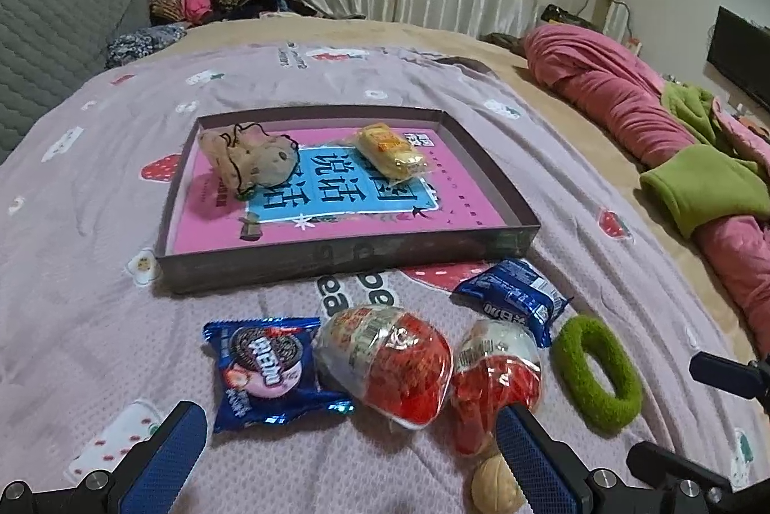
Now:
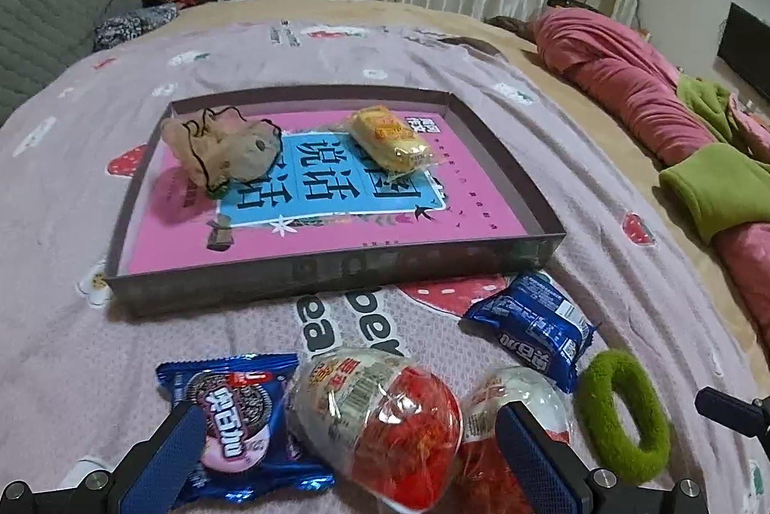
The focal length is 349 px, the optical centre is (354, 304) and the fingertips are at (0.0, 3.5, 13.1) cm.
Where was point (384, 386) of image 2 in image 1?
[391, 322]
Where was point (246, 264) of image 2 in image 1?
[276, 246]
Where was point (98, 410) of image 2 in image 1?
[145, 366]
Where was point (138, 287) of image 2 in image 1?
[184, 265]
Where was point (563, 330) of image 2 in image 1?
[536, 298]
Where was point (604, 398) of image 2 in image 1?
[575, 351]
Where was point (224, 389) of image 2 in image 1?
[263, 338]
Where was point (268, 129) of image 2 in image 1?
[287, 143]
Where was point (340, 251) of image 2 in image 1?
[352, 237]
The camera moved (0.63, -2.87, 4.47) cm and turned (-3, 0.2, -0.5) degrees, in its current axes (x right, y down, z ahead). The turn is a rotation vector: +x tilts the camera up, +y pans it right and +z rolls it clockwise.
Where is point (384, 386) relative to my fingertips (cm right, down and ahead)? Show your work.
Match in image 1: (391, 322)
Lens distortion: small
Without the rotation = (391, 322) rotated by (3, -0.2, 0.5) degrees = (390, 304)
Disparity in y = 304 − 386 = -82 px
Pixels from centre = 304 − 304 = 0 px
Depth = (focal length × move down − pixels from centre × move ahead) / disparity = (349 × (-2.87) − 0 × 4.47) / (-82) = (-1001.63 − 0) / (-82) = -1001.63 / (-82) = 12.2 cm
Right of the camera = (x − centre x) × depth / focal length = (384 − 354) × 12.2 / 349 = 1.0 cm
Down from the camera = (y − centre y) × depth / focal length = (386 − 304) × 12.2 / 349 = 2.9 cm
Offset = (right, down, depth) − fingertips = (1.0, 2.9, 12.2) − (0.0, 3.5, 13.1) = (1.0, -0.6, -0.9) cm
Is that point where the fingertips would close? yes
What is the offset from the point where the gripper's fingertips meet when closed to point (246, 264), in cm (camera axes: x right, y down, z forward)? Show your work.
Match in image 1: (276, 246)
Lens distortion: small
Without the rotation = (276, 246) rotated by (3, -0.2, 0.5) degrees = (275, 226)
Disparity in y = 226 − 264 = -38 px
Pixels from centre = 226 − 304 = -78 px
Depth = (focal length × move down − pixels from centre × move ahead) / disparity = (349 × (-2.87) − (-78) × 4.47) / (-38) = (-1001.63 − (-348.66)) / (-38) = -652.97 / (-38) = 17.2 cm
Right of the camera ≈ -5.5 cm
Down from the camera ≈ -2.0 cm
Offset = (right, down, depth) − fingertips = (-5.5, -2.0, 17.2) − (0.0, 3.5, 13.1) = (-5.5, -5.5, 4.1) cm
Is that point where the fingertips would close? no
